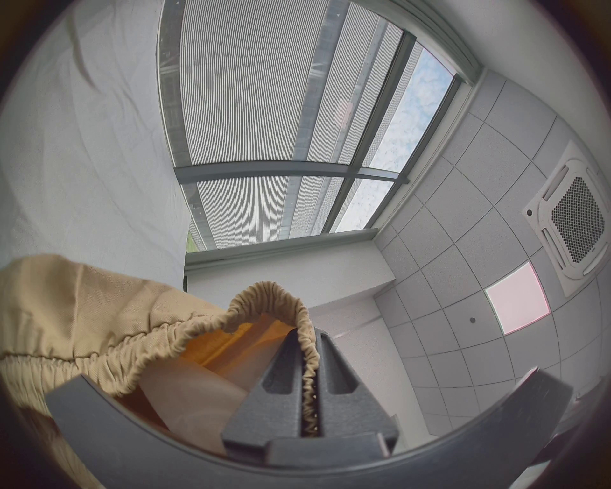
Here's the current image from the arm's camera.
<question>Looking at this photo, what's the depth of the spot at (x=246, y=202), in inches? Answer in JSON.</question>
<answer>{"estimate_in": 59.0}</answer>
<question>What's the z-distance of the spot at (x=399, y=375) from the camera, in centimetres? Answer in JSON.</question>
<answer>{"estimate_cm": 216.7}</answer>
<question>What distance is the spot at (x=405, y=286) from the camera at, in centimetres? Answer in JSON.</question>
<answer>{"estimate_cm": 222.0}</answer>
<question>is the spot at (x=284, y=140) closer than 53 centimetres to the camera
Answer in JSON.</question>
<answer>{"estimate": false}</answer>
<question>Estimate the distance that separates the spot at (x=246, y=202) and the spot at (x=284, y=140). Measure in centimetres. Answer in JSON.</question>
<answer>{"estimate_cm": 66.0}</answer>
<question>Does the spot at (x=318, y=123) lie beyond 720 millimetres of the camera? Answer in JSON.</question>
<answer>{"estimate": true}</answer>
